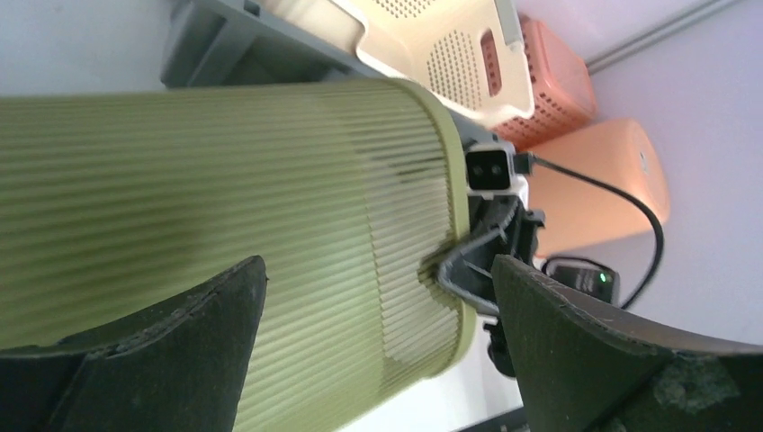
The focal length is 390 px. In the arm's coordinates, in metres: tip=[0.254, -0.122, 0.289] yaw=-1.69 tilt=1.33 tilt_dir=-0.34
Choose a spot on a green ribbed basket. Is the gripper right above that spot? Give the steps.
Green ribbed basket: at (163, 184)
Spot straight below the gripper: (299, 286)
Offset right in the picture: about -0.068 m
Offset up in the picture: about 0.035 m
Picture right, in the arm's axes = (cos(yaw), sin(yaw)) = (cos(-1.69), sin(-1.69)) = (-0.119, -0.993)
Picture up, in the arm's axes = (-sin(yaw), cos(yaw)) = (0.993, -0.119)
Move = offset right * picture right + offset up * picture up = -0.068 * (-0.119, -0.993) + 0.035 * (0.993, -0.119) = (0.043, 0.063) m
Goal = tip + move = (0.254, -0.122) + (0.043, 0.063) = (0.297, -0.059) m
Length of the move = sqrt(0.043^2 + 0.063^2) = 0.076 m
Lined up (within 0.02 m)? 0.076 >= 0.02, so no
